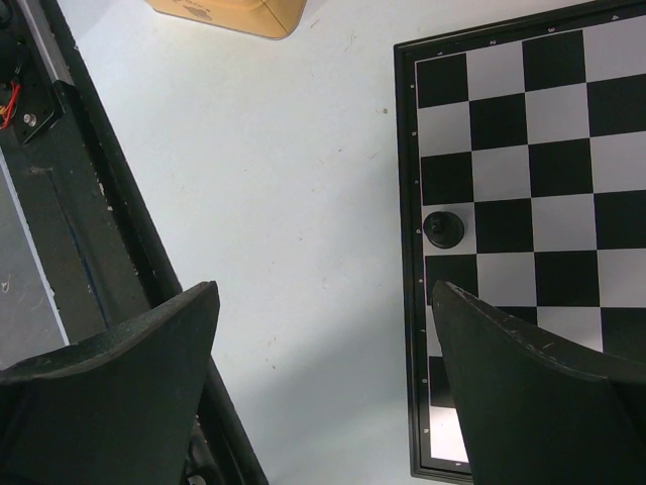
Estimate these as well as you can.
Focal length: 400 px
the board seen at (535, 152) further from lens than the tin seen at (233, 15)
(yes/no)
no
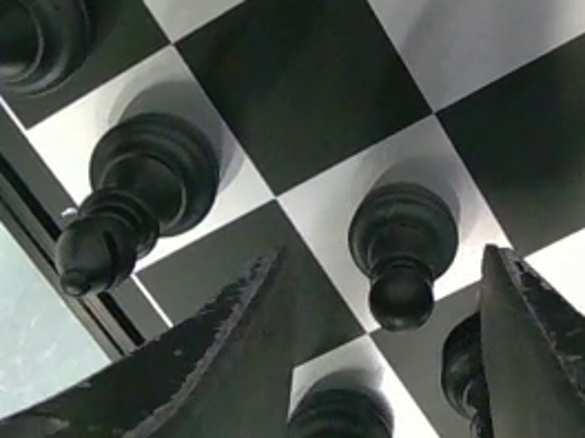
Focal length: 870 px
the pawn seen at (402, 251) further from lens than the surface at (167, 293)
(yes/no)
no
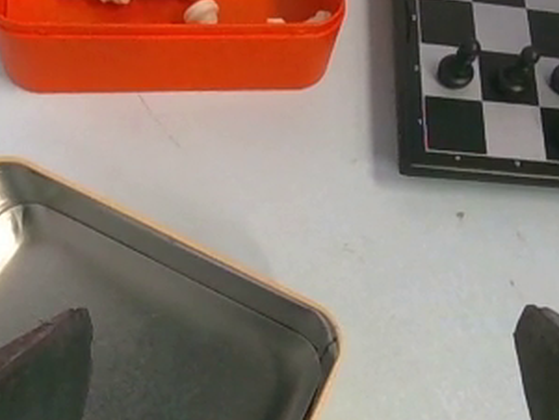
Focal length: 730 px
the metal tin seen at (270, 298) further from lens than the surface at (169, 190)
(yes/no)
no
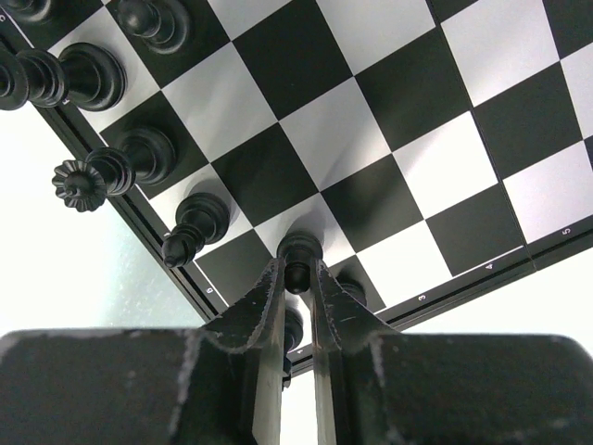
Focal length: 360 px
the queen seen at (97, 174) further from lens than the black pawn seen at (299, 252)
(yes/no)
no
